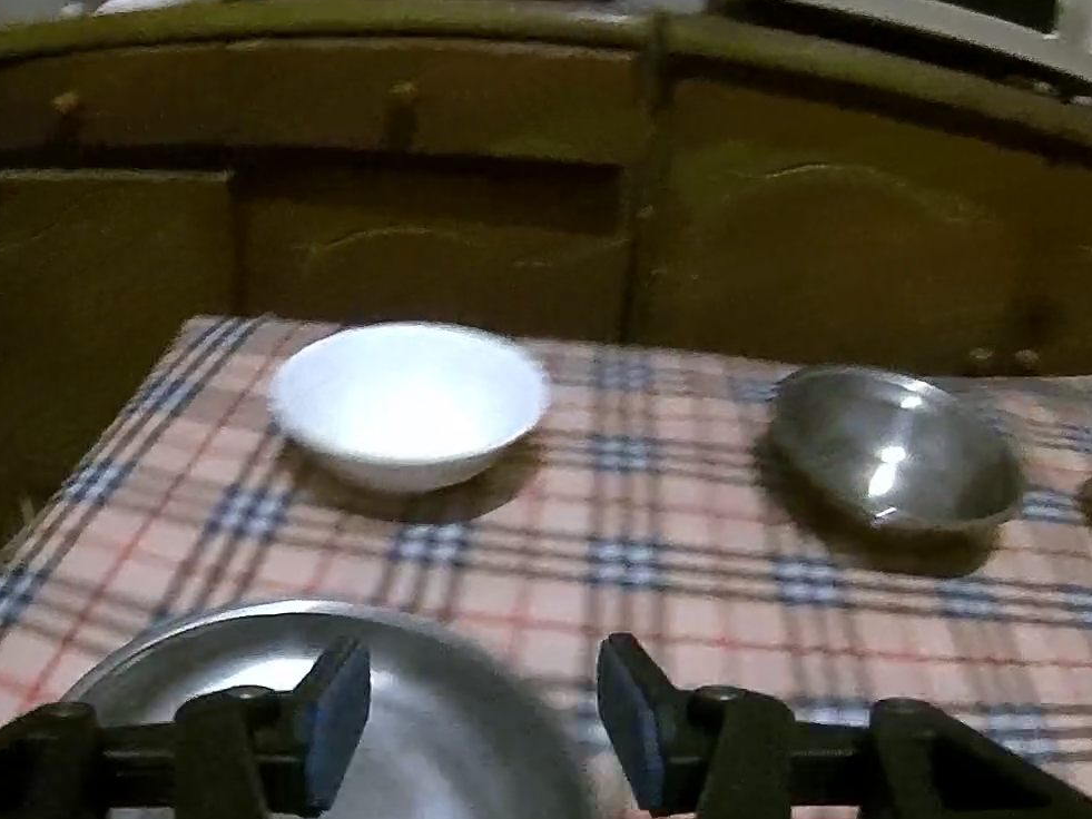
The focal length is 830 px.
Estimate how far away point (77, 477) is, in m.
0.448
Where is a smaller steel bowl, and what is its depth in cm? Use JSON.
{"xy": [893, 451], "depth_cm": 49.5}
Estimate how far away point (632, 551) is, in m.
0.434
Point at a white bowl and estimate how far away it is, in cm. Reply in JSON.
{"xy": [399, 405], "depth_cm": 49.9}
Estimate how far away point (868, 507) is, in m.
0.415
